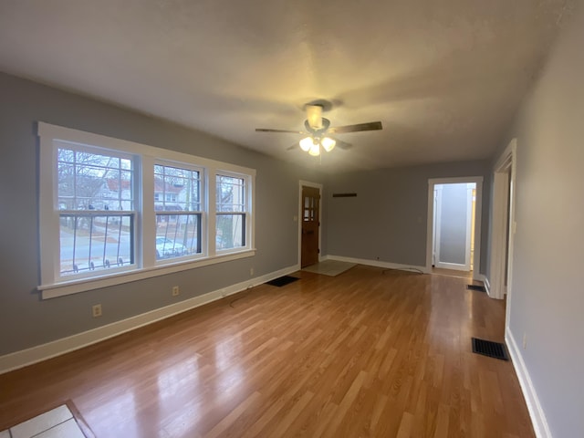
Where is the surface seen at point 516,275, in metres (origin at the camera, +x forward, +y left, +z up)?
(2.40, -2.12, -0.53)

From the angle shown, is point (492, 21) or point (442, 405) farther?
point (442, 405)

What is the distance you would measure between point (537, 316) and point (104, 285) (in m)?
3.73

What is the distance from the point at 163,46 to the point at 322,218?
5.40 m

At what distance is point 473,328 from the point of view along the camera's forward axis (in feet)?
9.75

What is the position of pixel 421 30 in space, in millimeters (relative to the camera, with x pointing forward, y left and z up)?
(1467, -745, 1087)

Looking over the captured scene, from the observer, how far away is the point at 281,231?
5.15 m

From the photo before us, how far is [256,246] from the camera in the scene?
454cm

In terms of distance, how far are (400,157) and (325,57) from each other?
3.48m

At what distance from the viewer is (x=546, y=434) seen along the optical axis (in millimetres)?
1442

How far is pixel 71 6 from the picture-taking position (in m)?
1.35

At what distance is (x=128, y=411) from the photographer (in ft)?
5.59

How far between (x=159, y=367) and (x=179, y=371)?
208mm

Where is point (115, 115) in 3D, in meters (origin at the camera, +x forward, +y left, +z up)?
(2.66, 1.85, 1.08)

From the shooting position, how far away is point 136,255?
2.95 metres

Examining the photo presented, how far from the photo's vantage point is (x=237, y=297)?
392 cm

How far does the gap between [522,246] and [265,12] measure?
2.67m

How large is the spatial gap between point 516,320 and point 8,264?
14.5 feet

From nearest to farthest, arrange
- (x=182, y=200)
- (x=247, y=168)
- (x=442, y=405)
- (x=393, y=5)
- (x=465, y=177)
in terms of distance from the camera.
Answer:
(x=393, y=5), (x=442, y=405), (x=182, y=200), (x=247, y=168), (x=465, y=177)

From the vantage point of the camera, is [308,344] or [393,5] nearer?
[393,5]

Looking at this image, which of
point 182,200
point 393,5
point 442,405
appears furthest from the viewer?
point 182,200

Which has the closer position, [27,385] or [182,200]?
[27,385]

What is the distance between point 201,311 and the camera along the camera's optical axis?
336 centimetres
